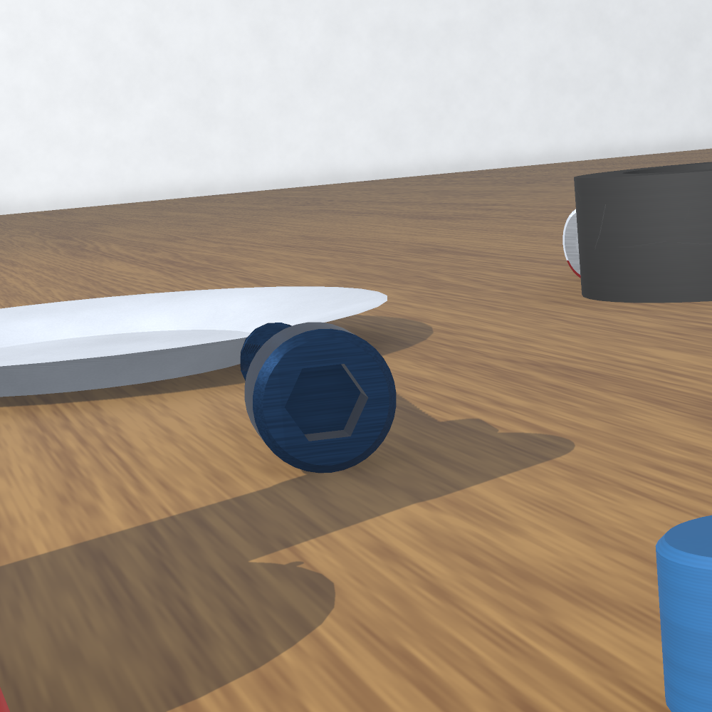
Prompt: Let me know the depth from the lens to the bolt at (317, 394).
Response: 0.35 m

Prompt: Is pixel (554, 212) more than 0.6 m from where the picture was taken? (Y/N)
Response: Y

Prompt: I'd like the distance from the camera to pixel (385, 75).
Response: 3.01 m

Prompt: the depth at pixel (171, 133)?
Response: 2.91 m

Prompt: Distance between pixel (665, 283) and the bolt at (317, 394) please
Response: 0.29 m

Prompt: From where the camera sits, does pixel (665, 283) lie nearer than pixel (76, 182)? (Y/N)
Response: Y

